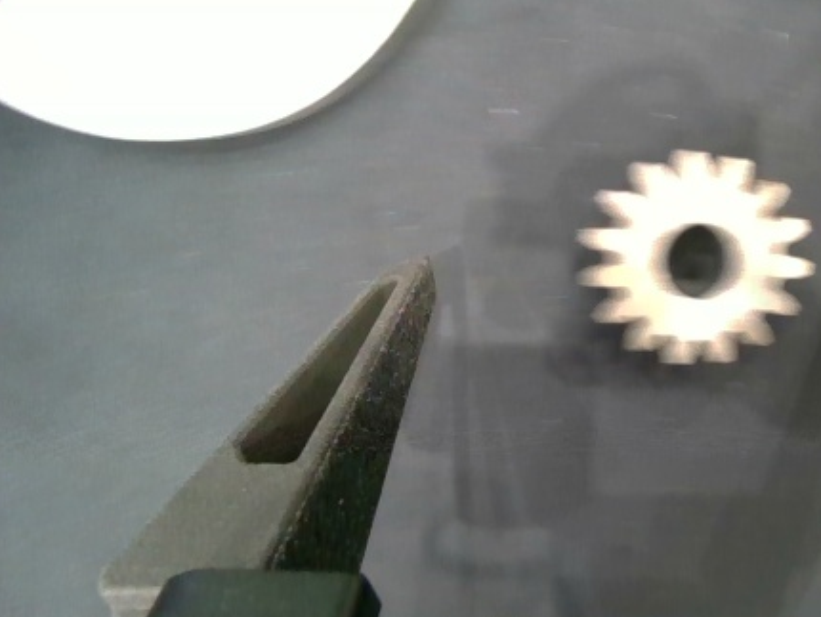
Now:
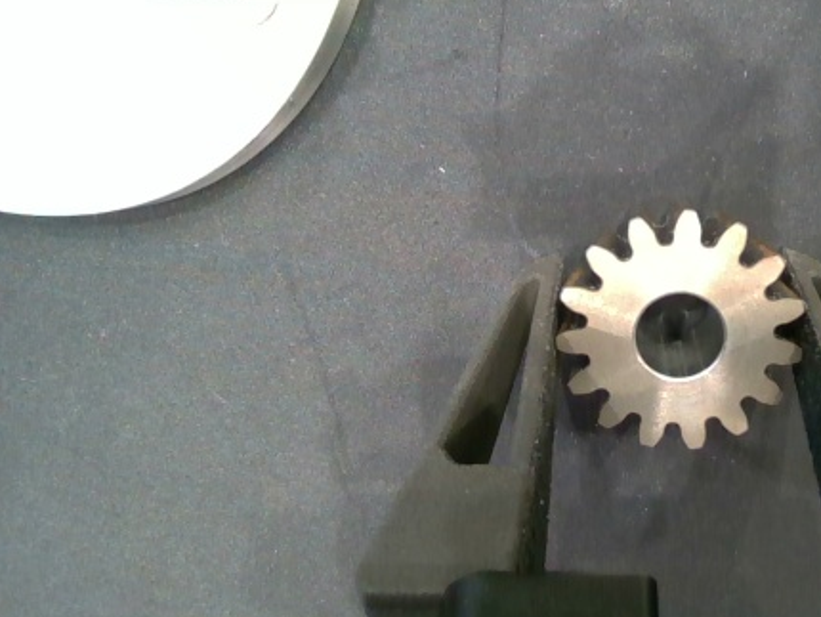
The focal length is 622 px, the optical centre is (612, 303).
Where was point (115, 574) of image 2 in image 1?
[177, 473]
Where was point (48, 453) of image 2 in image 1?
[130, 357]
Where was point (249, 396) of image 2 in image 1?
[315, 312]
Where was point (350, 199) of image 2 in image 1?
[423, 137]
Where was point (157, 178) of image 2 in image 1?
[259, 106]
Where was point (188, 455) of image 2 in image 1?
[254, 364]
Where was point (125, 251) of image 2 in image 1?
[218, 174]
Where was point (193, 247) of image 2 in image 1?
[279, 173]
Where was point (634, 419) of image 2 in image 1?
[661, 346]
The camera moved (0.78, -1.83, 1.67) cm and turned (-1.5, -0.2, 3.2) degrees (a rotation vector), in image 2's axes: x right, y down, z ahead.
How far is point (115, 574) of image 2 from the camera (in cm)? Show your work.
Match in image 1: (177, 473)
Lens distortion: small
With the camera's turn undone = (177, 473) rotated by (1.5, 0.2, -3.2) degrees = (193, 479)
Parallax in y = 479 − 574 = -95 px
Pixels from centre = 479 − 303 = 176 px
Depth = (focal length × move down − pixels from centre × move ahead) ÷ parallax = (622 × (-1.83) − 176 × 1.67) ÷ (-95) = (-1138.26 − 293.92) ÷ (-95) = -1432.18 ÷ (-95) = 15.1 cm
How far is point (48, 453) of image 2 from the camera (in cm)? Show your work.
Match in image 1: (130, 357)
Lens distortion: small
With the camera's turn undone = (130, 357) rotated by (1.5, 0.2, -3.2) degrees = (138, 367)
Parallax in x = 138 − 48 = 90 px
Pixels from centre = 138 − 612 = -474 px
Depth = (focal length × move right − pixels from centre × move ahead) ÷ parallax = (622 × 0.78 − (-474) × 1.67) ÷ 90 = (485.16 − (-791.58)) ÷ 90 = 1276.74 ÷ 90 = 14.2 cm
